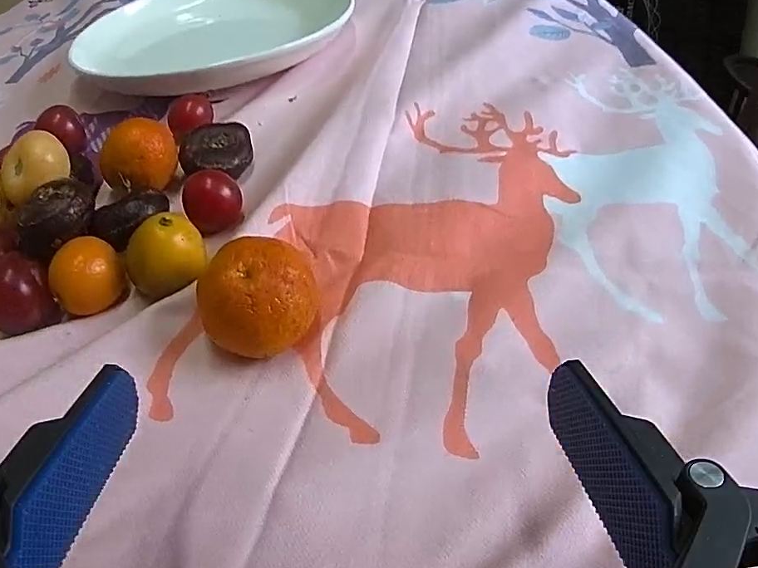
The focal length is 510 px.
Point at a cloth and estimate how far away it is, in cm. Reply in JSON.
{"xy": [506, 188], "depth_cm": 26.2}
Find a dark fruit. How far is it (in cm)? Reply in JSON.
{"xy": [219, 147], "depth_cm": 28.2}
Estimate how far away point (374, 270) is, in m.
0.224
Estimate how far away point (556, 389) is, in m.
0.107
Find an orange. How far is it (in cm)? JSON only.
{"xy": [257, 293], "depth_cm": 17.8}
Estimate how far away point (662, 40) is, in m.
1.219
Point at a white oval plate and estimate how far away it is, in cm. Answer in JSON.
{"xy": [224, 31], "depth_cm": 45.6}
